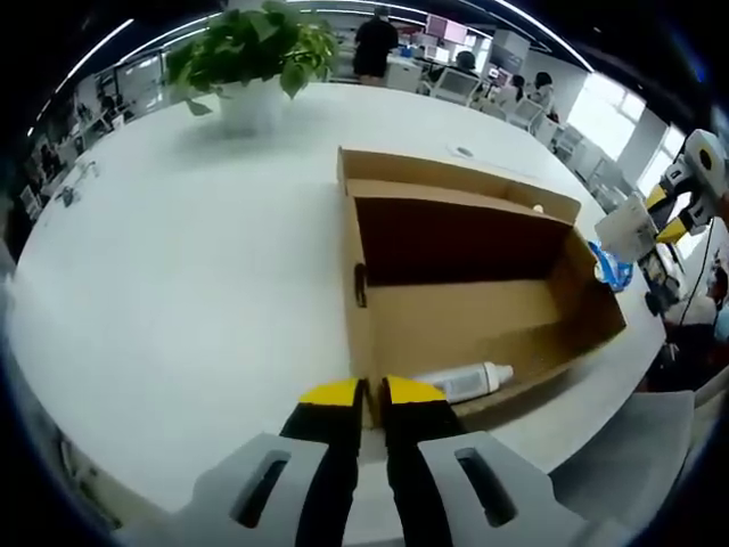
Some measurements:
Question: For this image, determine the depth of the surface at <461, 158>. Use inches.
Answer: 18.1 in

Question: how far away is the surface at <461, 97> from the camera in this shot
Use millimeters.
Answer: 2001 mm

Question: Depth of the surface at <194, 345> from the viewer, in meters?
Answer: 0.167 m

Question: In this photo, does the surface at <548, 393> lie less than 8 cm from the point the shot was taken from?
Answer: no

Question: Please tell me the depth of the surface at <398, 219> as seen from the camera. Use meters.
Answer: 0.196 m

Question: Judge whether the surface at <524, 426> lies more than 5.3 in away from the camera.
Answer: yes

